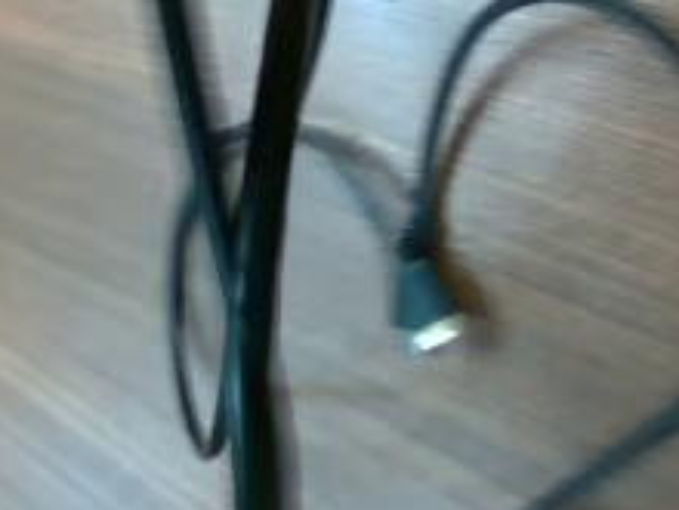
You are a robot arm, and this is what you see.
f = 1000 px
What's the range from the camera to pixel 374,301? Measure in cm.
34.3
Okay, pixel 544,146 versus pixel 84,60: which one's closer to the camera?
pixel 544,146
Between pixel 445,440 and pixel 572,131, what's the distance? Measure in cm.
10.7
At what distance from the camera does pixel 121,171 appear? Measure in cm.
40.7
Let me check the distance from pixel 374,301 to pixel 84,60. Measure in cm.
17.0
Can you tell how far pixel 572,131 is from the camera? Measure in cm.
30.1
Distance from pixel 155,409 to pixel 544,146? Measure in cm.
19.2
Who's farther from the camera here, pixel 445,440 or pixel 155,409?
pixel 155,409
